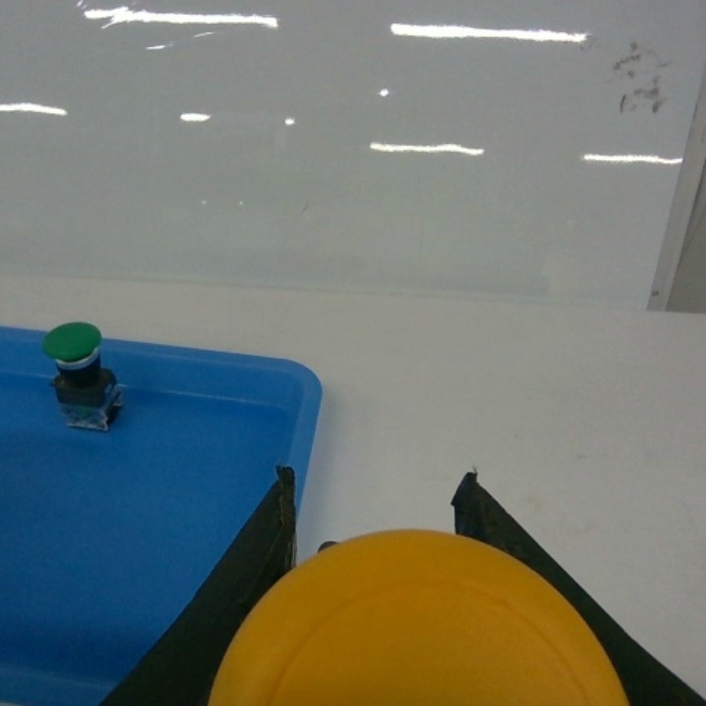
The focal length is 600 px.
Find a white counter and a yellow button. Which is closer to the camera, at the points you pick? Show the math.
White counter: at (546, 414), depth: about 47.2 cm
Yellow button: at (421, 625), depth: about 6.2 cm
Depths: 6.2 < 47.2
Closer to the camera: yellow button
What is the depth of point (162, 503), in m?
0.386
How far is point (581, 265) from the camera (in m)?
0.594
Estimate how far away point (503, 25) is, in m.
0.511
